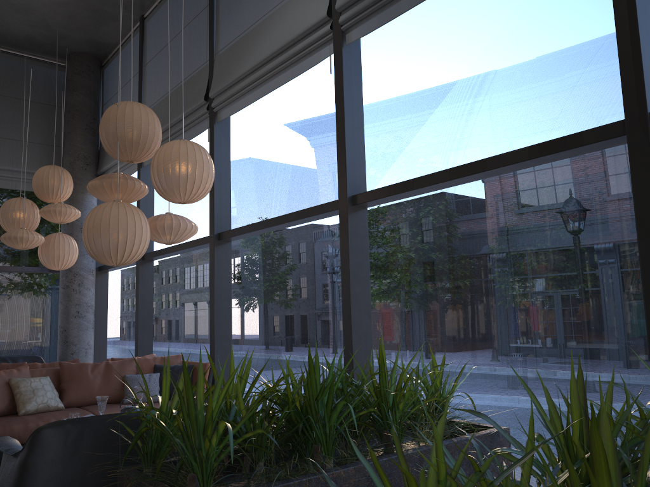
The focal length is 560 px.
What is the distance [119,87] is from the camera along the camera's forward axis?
4.65 m

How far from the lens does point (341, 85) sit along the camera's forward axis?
4260 millimetres

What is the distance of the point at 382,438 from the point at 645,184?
1.78 meters

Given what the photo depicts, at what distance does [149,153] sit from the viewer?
4372 millimetres

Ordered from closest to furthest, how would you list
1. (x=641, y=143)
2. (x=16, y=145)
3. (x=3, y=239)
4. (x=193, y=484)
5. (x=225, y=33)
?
(x=193, y=484) → (x=641, y=143) → (x=225, y=33) → (x=3, y=239) → (x=16, y=145)

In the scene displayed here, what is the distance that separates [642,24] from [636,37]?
10 centimetres

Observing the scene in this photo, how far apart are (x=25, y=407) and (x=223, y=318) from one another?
1871 millimetres

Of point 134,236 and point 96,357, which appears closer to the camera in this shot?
point 134,236

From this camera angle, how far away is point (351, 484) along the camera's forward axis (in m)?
2.28

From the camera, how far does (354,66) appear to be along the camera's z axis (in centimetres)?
434

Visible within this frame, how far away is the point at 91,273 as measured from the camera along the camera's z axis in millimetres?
8478

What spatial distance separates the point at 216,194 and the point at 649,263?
4222mm

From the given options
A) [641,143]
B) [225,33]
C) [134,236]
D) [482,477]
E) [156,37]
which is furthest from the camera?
[156,37]

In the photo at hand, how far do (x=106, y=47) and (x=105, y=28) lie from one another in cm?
60

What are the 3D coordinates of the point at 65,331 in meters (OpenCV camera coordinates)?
(-3.78, 1.29, 8.19)

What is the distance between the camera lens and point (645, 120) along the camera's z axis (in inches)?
100

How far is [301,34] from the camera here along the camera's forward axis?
15.2 ft

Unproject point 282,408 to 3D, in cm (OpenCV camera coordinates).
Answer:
(-19, 73, 249)

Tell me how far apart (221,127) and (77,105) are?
12.9 feet

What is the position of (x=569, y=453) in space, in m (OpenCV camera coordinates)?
(0.67, 0.57, 1.54)

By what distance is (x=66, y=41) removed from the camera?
8419 millimetres

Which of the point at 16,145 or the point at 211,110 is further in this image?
the point at 16,145
